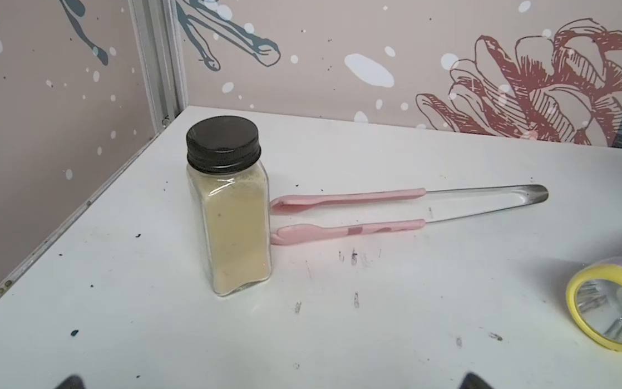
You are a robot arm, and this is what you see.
Prompt: Judging from the image, how far is the spot at pixel (286, 40) from the spot at pixel (415, 197) in inches? Leave out the unit.
Response: 10.2

Prompt: Find the real distance, not the image one, between the spot at pixel (512, 97) and the spot at pixel (418, 208). I need it in inches. Leave out the unit.
Response: 8.9

Prompt: distance camera the spot at pixel (551, 260)
I need it in inches. Leave out the unit.
Response: 11.7

Prompt: Give the depth of the spot at pixel (418, 208) relative to the camera. I need it in inches. Leave out the unit.
Response: 13.1

Prompt: What is the Euclidean distance between the spot at pixel (551, 260) and the spot at pixel (113, 19) in inches? Leave out the unit.
Response: 18.5

Prompt: Tell me the distance from the viewpoint to the spot at pixel (113, 19). I need it in inches. Leave out the unit.
Response: 15.6

Prompt: Along the viewing direction, how far away is the spot at pixel (512, 97) in inches? Leave out the unit.
Response: 18.2

Prompt: depth from camera for the spot at pixel (286, 40)
I need it in inches. Leave out the unit.
Response: 18.2

